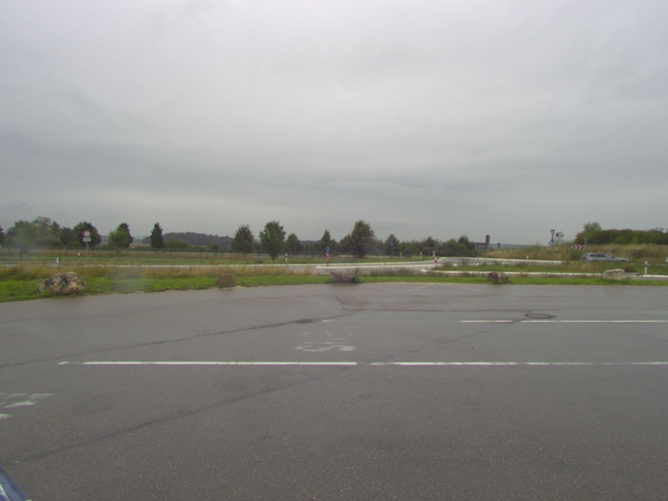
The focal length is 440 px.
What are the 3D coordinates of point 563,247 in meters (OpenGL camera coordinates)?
(36.91, 0.50, -70.97)

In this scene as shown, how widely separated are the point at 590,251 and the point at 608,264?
18.0 m

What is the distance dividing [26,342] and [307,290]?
9244 mm

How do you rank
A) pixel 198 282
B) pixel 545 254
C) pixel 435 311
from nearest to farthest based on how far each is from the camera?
pixel 435 311, pixel 198 282, pixel 545 254

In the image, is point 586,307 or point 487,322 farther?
point 586,307

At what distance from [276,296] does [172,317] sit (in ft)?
14.5

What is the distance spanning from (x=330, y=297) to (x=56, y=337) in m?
7.84

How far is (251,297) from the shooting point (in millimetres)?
13139

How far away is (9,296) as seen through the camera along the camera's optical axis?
11440 millimetres

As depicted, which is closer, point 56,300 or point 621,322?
point 621,322

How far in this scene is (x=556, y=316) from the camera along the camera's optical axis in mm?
10301

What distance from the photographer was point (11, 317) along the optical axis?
8986mm

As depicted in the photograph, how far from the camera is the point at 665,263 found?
154 feet

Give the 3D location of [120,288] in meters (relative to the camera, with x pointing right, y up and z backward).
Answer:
(-6.65, -1.17, -13.81)

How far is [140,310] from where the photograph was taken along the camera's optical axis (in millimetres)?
10369

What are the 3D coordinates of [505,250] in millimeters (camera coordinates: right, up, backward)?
(29497, -12, -75741)

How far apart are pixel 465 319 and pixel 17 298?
11158 millimetres

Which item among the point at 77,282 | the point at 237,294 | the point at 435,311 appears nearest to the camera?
the point at 435,311

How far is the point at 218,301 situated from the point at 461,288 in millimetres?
9185

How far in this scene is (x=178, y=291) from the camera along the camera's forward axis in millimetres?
14348

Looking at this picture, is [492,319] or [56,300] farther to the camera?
[56,300]

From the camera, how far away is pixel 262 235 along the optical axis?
51150mm

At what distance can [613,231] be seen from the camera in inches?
2757
